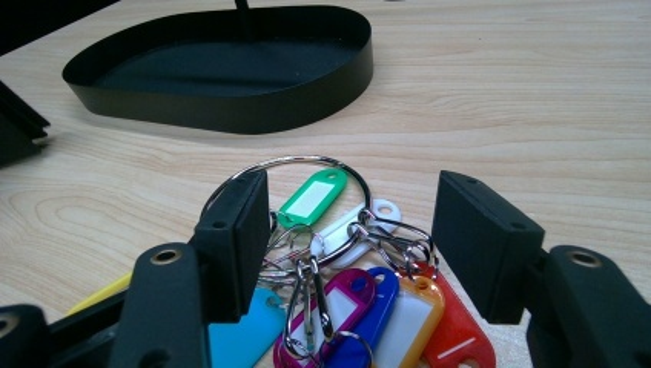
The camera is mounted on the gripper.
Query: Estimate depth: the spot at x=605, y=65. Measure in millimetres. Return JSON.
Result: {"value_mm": 221}
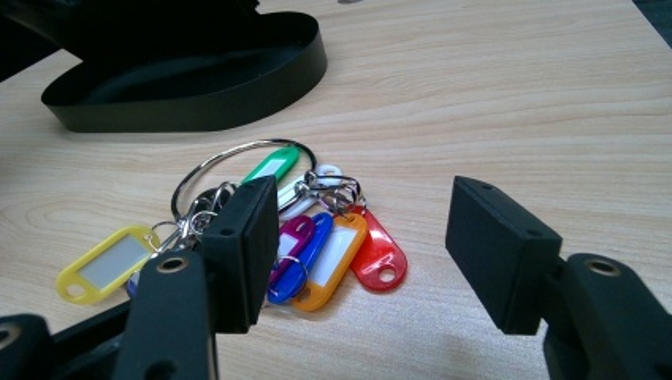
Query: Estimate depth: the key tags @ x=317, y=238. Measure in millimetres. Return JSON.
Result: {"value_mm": 149}
